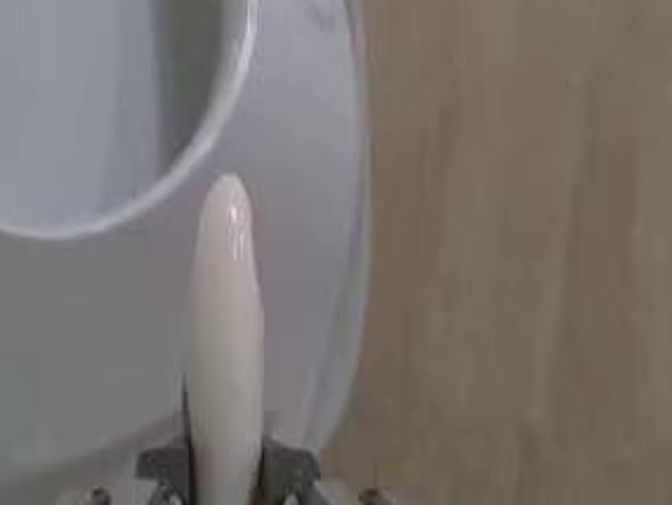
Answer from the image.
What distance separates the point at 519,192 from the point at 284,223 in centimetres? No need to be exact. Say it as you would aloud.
Thirty-six centimetres
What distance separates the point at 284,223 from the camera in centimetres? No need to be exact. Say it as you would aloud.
Thirty-four centimetres
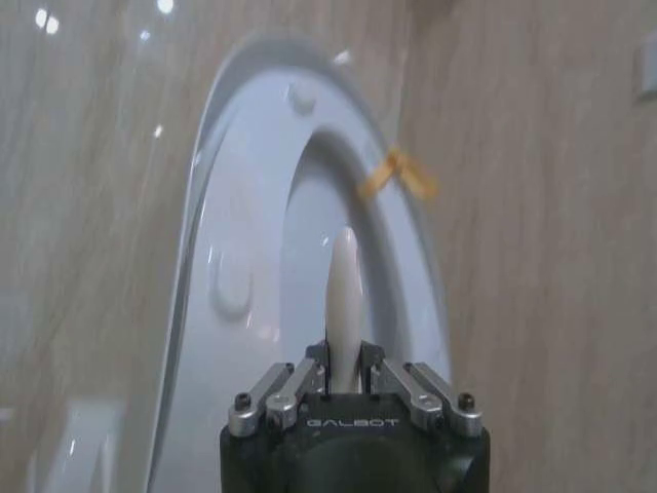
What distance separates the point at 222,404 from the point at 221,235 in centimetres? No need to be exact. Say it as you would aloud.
Ten centimetres
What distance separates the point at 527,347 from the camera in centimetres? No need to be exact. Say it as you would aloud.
Sixty-seven centimetres
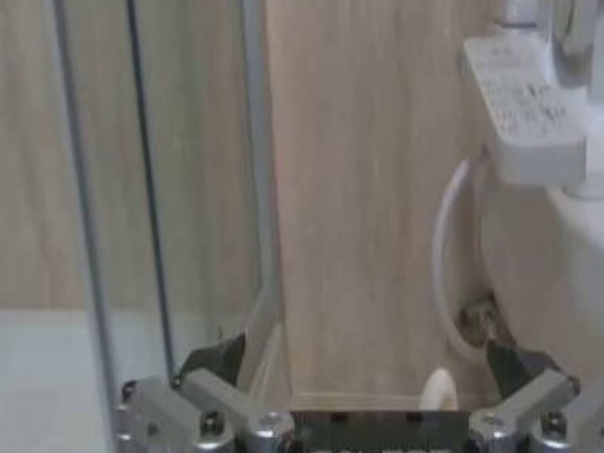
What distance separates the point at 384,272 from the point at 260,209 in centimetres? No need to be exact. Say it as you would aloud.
Twenty-three centimetres
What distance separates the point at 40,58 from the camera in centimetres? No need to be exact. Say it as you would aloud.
Ninety-one centimetres
